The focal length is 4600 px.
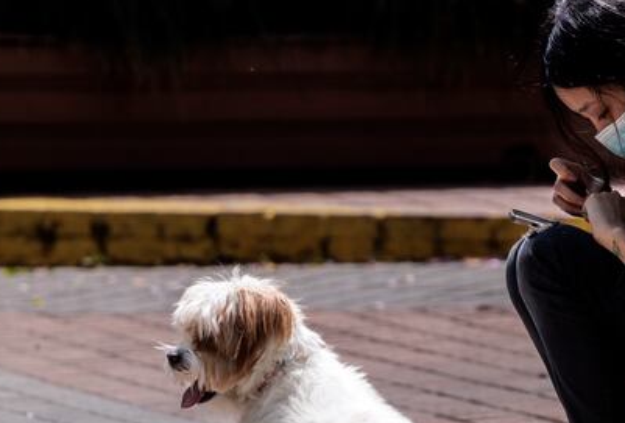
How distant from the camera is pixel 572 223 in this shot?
10.6 m

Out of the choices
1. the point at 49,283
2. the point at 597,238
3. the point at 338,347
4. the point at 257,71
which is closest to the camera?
the point at 597,238

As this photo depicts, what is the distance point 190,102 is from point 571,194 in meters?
14.5

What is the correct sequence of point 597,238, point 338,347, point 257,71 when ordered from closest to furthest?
point 597,238 → point 338,347 → point 257,71

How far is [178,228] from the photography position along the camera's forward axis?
71.8 feet

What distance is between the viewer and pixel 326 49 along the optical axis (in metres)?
25.0

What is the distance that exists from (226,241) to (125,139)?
10.7 ft

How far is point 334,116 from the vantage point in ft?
82.5

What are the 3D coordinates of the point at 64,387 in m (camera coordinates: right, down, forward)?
(-0.88, 0.62, 16.30)

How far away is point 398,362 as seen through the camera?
16.9 m

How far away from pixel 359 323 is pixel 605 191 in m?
8.03

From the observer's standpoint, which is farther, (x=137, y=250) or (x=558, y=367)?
(x=137, y=250)

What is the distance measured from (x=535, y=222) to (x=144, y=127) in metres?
14.4

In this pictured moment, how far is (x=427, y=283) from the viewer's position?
67.1 ft

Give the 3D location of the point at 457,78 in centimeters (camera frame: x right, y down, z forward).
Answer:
(79, -73, 2522)

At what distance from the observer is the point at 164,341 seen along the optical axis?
17801 millimetres

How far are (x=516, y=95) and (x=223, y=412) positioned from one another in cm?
1484

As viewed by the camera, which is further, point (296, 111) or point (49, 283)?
point (296, 111)

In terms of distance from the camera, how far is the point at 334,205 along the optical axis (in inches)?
891

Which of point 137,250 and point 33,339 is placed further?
point 137,250

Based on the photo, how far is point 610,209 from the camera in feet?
33.6

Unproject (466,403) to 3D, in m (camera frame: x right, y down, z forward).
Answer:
(0.52, 0.65, 15.49)

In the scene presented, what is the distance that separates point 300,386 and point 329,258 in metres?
11.4
